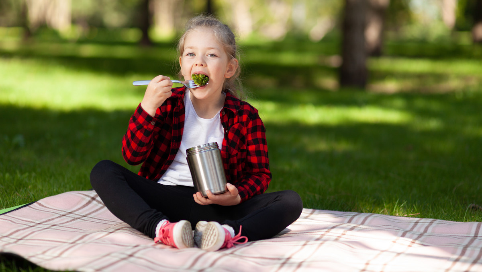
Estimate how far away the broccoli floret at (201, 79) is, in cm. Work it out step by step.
Opposite edges: (191, 78), (209, 78)
Physical size ≈ 8.7 cm
Size in the image = 209 − 191 = 18 px
Focal length ≈ 490 px
Depth = focal length × physical size / size in the image = 490 × 8.7 / 18 = 236.8 cm
